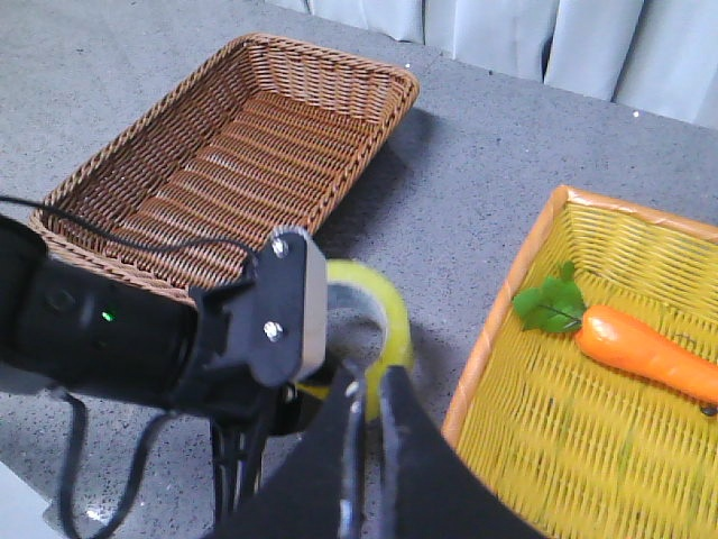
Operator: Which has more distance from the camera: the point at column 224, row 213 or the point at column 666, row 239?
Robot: the point at column 224, row 213
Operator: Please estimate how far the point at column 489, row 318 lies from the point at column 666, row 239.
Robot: 161 millimeters
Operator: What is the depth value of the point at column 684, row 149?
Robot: 557 millimeters
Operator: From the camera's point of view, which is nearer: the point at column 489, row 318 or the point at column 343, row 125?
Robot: the point at column 489, row 318
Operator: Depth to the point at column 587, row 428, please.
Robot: 391 millimeters
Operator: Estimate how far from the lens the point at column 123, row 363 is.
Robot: 237 millimeters
